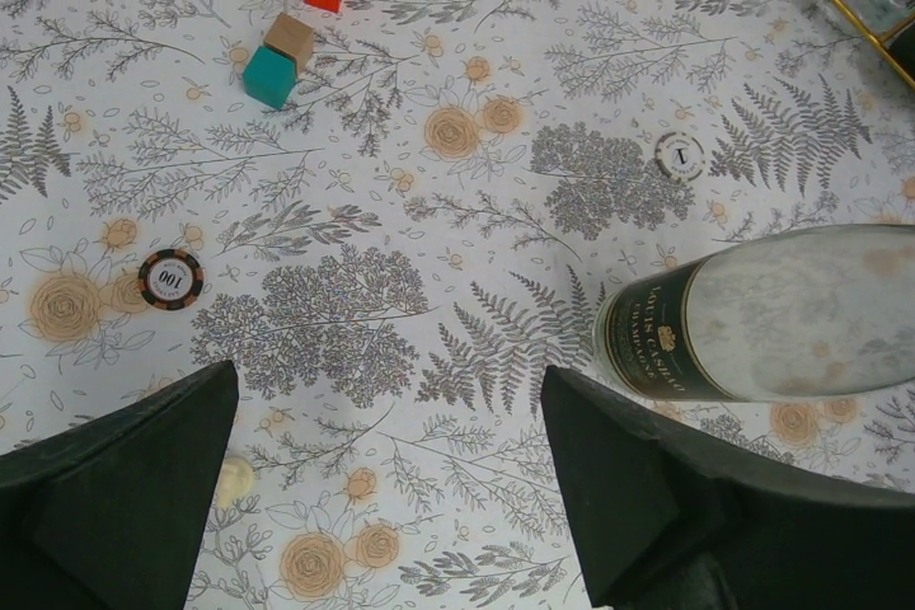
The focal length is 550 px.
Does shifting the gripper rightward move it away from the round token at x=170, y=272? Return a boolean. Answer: true
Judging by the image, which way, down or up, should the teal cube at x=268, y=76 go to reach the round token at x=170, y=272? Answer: down
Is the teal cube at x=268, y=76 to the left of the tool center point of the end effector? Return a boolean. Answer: true
